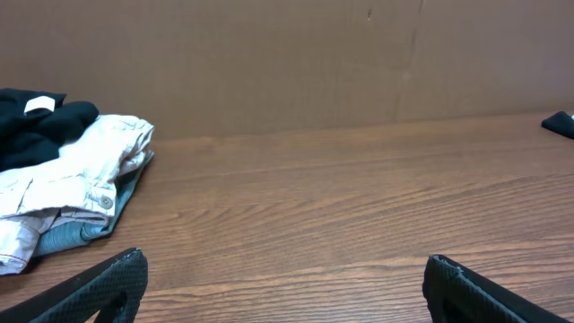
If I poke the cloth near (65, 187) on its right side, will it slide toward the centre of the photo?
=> no
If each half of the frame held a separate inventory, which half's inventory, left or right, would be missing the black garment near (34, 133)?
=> right
